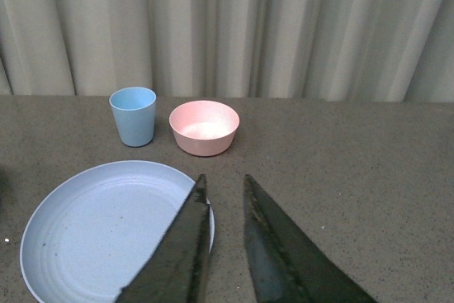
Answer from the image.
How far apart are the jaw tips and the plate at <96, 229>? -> 36.6 centimeters
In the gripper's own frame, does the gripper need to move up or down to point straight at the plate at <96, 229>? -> down
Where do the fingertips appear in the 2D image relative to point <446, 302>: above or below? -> above
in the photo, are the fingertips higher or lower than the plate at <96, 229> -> higher
